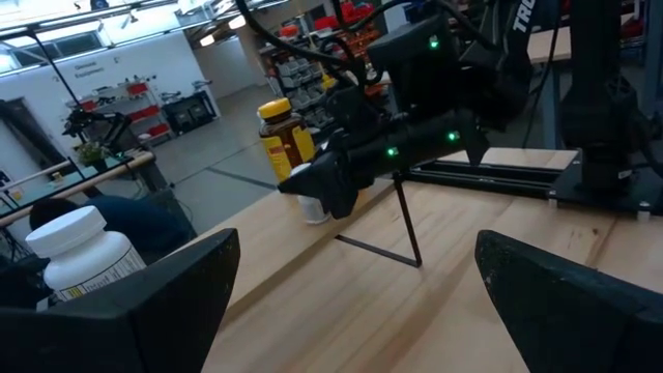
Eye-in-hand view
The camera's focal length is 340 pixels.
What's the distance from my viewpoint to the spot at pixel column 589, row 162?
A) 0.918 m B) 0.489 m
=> B) 0.489 m
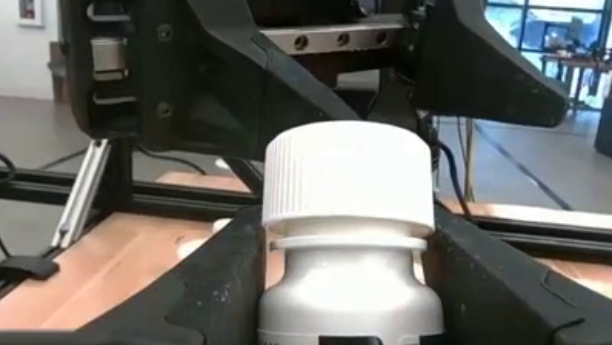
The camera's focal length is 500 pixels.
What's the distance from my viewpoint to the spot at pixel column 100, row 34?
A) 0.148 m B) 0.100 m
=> A) 0.148 m
